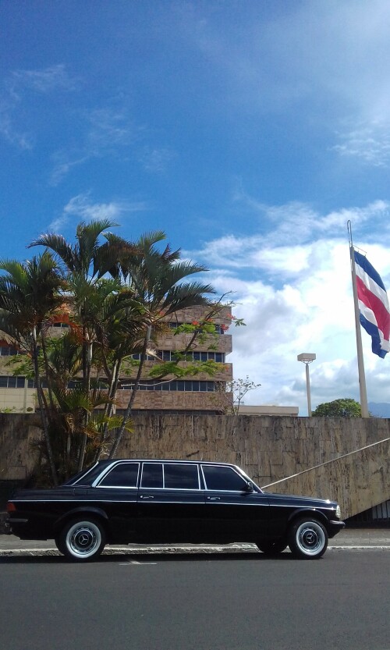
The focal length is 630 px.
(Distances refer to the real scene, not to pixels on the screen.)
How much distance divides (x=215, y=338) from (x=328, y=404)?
47.7 meters

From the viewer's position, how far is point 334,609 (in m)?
6.23

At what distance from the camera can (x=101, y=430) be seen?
14008 millimetres

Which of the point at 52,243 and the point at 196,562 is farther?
the point at 52,243

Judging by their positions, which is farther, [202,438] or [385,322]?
[385,322]

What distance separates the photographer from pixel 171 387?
50.5 metres

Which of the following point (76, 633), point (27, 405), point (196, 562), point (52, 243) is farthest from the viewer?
point (27, 405)

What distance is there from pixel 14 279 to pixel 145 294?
9.21 feet

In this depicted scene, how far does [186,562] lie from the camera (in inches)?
377

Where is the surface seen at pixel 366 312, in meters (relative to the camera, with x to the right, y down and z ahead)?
(5.47, -0.40, 20.30)

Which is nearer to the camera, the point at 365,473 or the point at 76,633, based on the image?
the point at 76,633

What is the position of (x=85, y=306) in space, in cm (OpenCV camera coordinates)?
(-226, -39, 1307)

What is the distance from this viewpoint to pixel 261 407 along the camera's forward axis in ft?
201

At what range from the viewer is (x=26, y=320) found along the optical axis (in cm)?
1332

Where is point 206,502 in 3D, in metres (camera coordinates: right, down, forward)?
(0.17, 2.65, 9.48)

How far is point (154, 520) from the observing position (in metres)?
9.31

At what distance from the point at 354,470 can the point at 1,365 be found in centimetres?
3355

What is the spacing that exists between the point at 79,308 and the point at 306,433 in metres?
6.84

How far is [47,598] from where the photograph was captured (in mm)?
6520

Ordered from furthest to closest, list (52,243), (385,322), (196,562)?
(385,322), (52,243), (196,562)

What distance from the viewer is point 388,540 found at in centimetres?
1280

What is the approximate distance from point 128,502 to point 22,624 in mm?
3818

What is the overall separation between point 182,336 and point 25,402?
12.9 m
